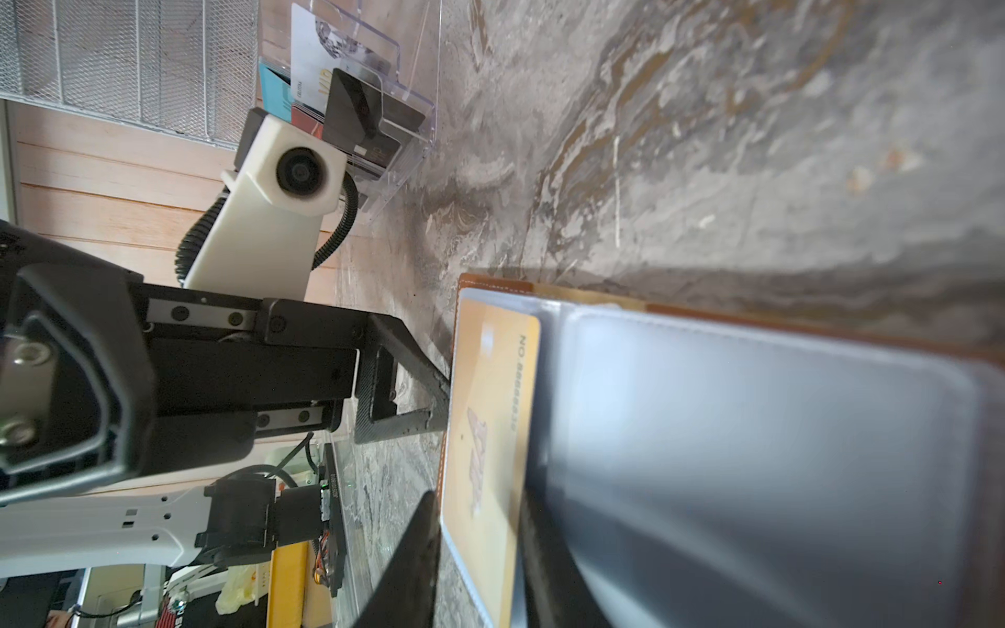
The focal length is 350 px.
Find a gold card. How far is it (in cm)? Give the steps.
Position in the image: (497, 336)
Endpoints: (471, 592), (500, 307)
Span in the image = √((500 - 471)² + (592 - 307)²) = 286 px
Actual span ≈ 8.7 cm
Distance from the camera = focal length × actual span / span in the image = 350 × 8.7 / 286 = 10.6 cm
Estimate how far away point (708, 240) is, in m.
0.07
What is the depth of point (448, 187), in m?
0.18
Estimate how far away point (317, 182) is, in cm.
16.1
